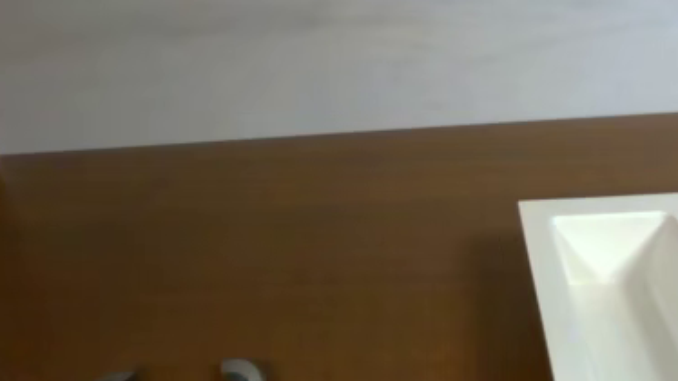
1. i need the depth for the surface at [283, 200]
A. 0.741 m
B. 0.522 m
B
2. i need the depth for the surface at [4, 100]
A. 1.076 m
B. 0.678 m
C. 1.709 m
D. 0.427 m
B
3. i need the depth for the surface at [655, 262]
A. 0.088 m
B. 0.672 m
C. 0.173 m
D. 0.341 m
D
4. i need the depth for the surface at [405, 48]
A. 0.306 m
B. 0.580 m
B
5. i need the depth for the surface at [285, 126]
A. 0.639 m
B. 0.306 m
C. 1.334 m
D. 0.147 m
A
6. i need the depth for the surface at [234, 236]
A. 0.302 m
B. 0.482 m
B
